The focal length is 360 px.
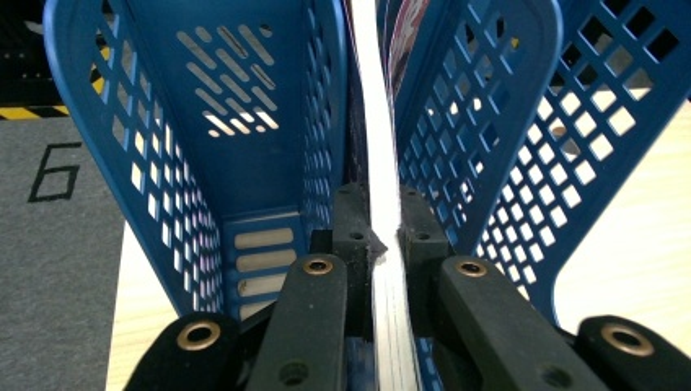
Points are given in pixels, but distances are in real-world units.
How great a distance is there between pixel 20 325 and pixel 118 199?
3.415 ft

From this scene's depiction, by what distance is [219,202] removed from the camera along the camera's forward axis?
0.334 m

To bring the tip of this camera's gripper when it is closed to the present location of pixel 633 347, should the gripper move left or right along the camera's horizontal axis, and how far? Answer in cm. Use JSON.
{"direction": "right", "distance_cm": 3.6}

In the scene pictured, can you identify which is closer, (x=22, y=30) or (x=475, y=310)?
(x=475, y=310)

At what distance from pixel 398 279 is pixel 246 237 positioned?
30.3 cm

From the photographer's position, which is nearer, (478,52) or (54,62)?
(54,62)

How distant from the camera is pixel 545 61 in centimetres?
13.7

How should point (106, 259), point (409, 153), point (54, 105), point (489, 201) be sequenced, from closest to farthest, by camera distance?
1. point (489, 201)
2. point (409, 153)
3. point (106, 259)
4. point (54, 105)

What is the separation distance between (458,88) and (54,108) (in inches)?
55.18

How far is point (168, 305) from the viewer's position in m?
0.324

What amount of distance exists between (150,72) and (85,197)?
3.488 ft

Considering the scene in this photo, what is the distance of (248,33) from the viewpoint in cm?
19.0

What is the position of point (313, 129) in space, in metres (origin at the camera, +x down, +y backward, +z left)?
(-0.038, -0.204, 0.018)

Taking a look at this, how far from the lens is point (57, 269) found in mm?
908

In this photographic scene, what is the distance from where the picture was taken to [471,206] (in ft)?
0.670

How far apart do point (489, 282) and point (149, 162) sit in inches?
6.06

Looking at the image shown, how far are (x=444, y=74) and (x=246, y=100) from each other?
12.6 cm

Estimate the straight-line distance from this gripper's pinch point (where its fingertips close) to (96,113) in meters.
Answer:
0.099

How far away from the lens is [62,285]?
0.890 m

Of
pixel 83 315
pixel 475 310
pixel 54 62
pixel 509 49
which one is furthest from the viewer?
pixel 83 315

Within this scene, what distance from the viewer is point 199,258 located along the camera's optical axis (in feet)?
0.791

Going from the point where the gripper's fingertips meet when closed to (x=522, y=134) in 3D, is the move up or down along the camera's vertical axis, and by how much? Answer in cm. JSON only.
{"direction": "up", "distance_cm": 3.5}

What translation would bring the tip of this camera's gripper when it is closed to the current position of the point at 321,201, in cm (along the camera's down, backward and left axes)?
(-0.4, -10.1, 2.4)

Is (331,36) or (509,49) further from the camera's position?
(509,49)

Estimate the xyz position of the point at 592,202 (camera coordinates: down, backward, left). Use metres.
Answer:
(0.004, -0.219, -0.154)

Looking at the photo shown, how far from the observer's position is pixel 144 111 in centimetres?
16.9

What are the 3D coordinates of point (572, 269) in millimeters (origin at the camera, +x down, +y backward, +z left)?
(80, -381, -246)
